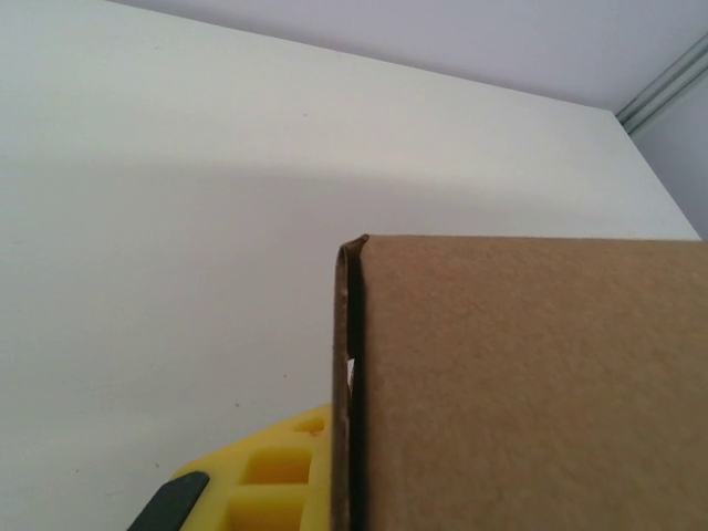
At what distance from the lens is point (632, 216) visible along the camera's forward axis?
51.8 cm

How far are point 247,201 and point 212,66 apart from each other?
0.144 m

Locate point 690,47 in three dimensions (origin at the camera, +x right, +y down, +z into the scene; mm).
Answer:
(471, -302, 595)

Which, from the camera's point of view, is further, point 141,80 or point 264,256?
point 141,80

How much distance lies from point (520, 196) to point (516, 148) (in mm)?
78

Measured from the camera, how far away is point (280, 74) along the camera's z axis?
1.307 ft

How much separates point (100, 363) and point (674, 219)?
0.653 m

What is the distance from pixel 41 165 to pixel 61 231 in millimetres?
51

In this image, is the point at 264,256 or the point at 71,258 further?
the point at 264,256

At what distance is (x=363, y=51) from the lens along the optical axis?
46.8 cm

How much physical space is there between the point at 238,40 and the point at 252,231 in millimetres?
214

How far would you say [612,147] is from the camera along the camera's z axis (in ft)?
1.960

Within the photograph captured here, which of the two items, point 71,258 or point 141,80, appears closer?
point 71,258

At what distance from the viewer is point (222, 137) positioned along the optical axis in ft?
1.093

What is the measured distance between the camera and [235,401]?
0.238m

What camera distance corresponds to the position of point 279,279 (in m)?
0.289

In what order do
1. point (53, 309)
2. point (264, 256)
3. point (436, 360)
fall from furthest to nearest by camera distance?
1. point (264, 256)
2. point (53, 309)
3. point (436, 360)

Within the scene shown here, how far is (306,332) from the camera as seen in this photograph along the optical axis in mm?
276

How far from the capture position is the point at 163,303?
0.251m

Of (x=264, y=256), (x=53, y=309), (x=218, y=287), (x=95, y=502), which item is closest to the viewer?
(x=95, y=502)

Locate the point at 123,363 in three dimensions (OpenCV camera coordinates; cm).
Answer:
(-11.9, 5.1, 22.6)

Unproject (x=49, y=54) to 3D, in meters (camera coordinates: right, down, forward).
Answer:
(-0.217, -0.152, 0.310)

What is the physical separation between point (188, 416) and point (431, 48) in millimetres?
451
